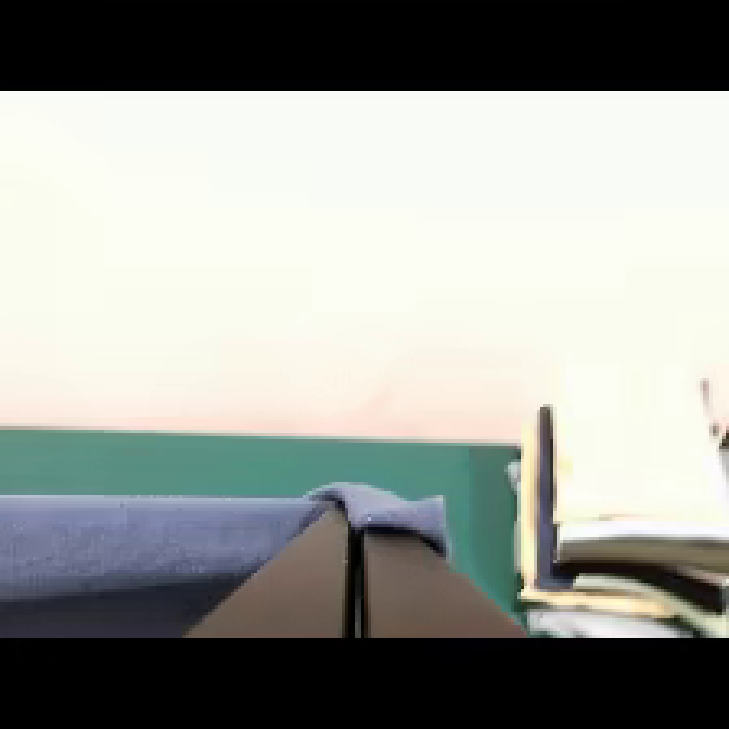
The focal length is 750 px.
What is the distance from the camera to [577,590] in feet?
2.77

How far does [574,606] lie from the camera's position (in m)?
0.84

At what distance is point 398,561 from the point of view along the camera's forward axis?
5.14 inches

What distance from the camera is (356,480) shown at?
1059 mm

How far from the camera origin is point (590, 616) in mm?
830
